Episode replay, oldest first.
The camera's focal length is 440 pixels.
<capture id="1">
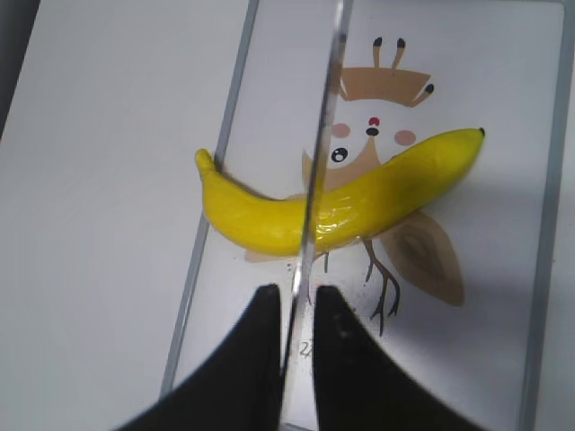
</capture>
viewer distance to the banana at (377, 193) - 253 millimeters
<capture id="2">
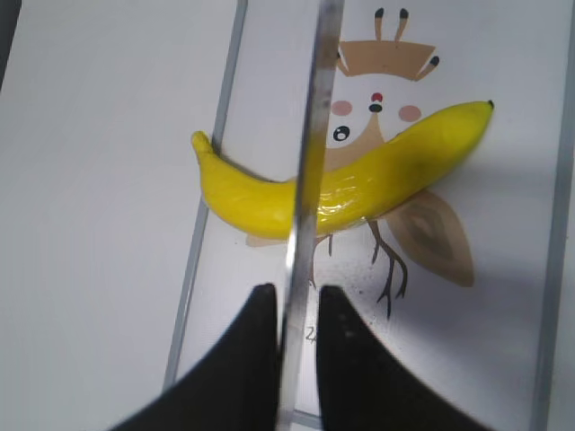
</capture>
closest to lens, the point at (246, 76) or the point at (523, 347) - the point at (523, 347)
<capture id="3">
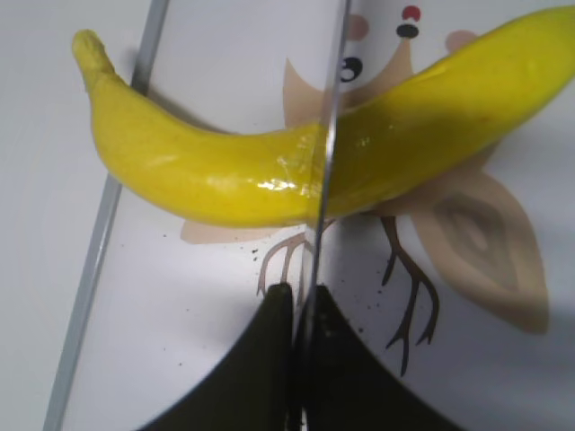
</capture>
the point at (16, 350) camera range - 179 millimeters
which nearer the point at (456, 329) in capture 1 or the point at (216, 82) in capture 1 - the point at (456, 329) in capture 1
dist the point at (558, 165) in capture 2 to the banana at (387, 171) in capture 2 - 98 millimeters
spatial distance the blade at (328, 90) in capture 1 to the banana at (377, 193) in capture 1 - 95 millimeters
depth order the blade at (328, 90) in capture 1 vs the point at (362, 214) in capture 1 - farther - the blade at (328, 90) in capture 1
